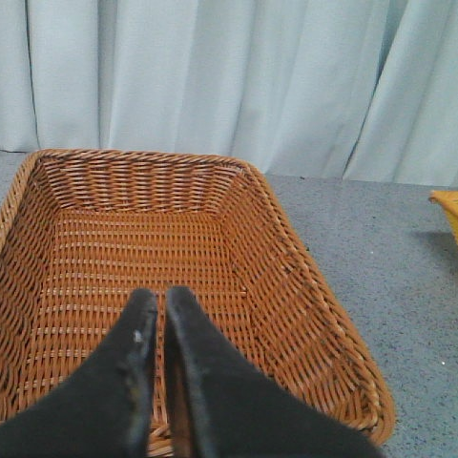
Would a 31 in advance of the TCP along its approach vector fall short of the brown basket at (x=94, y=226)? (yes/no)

No.

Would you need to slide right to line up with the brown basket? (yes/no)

No.

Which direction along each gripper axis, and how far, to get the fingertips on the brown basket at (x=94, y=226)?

Left: 2.4 in, down: 4.3 in, forward: 13.3 in.

